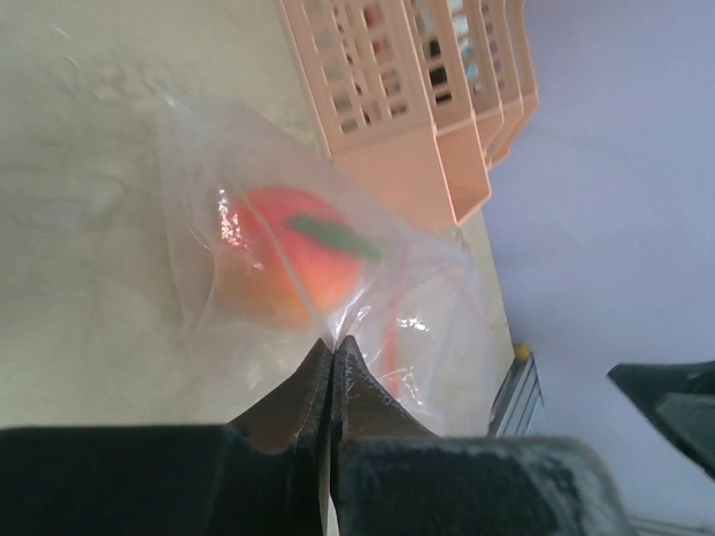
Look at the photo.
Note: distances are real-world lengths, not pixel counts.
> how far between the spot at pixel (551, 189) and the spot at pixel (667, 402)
38.7 cm
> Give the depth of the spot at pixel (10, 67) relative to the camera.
17.8 cm
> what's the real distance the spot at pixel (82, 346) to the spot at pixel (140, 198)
7.4 cm
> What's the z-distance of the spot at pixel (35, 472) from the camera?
3.1 cm
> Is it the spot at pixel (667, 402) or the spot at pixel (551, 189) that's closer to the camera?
the spot at pixel (667, 402)
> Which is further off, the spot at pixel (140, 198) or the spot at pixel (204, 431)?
the spot at pixel (140, 198)
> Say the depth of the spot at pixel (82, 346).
18.9 cm
